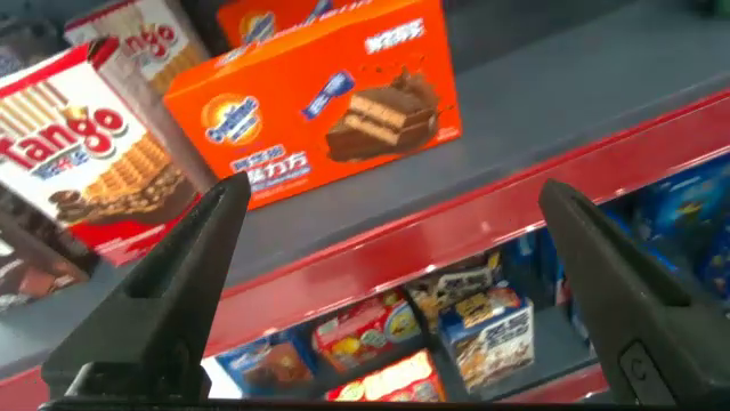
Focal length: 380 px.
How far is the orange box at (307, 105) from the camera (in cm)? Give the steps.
Real size: about 17.1 cm
Edges: (195, 145), (449, 55)
Size in pixels = sqrt((449 - 195)^2 + (145 - 55)^2) = 269 px
Depth = focal length * real size / size in pixels = 380 * 17.1 / 269 = 24.2 cm
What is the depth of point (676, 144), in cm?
23.9
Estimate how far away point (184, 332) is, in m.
0.081
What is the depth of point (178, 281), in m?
0.081
